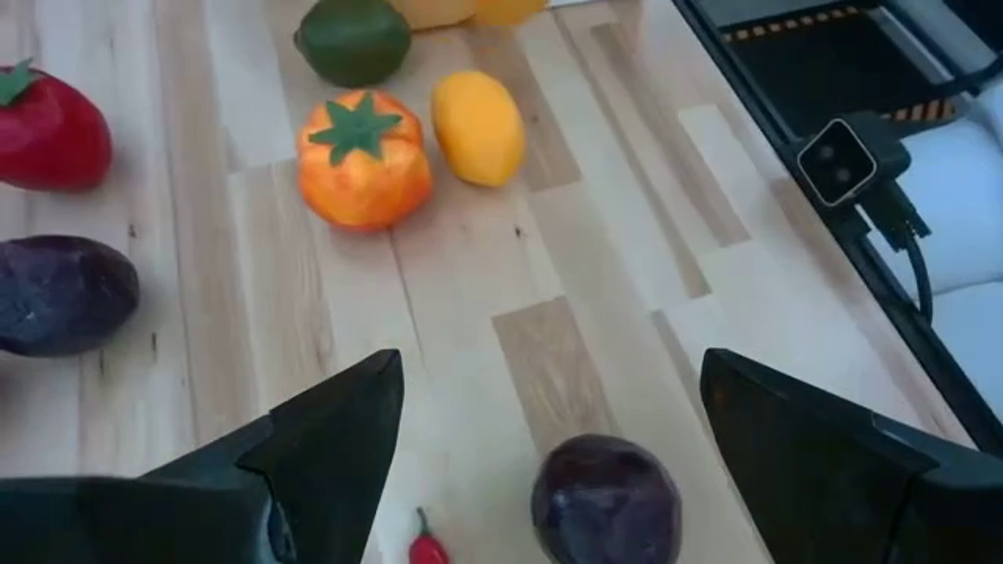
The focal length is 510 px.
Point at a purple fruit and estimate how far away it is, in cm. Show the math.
Pixel: (605, 500)
Edges: (532, 498), (680, 498)
Size in the image = 680 - 532 = 148 px
Physical size ≈ 6.3 cm
Depth = focal length × physical size / size in the image = 510 × 6.3 / 148 = 21.7 cm
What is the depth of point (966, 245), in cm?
46.5
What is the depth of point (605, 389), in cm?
27.7
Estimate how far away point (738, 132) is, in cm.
36.1
